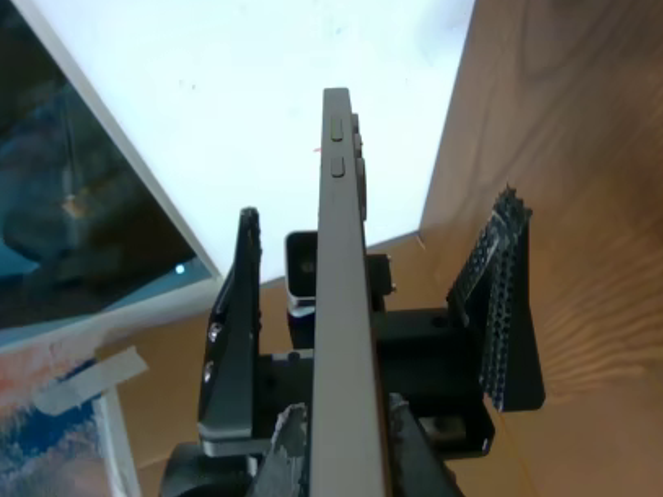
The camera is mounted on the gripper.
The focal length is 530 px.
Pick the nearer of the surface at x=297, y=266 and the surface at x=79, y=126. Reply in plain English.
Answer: For the surface at x=297, y=266 versus the surface at x=79, y=126, closer to the camera is the surface at x=297, y=266.
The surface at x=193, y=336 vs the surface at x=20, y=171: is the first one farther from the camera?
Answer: yep
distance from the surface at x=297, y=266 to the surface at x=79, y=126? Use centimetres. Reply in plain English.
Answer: The 3D distance between the surface at x=297, y=266 and the surface at x=79, y=126 comes to 35.9 cm.
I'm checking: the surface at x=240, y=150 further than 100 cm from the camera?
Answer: nope
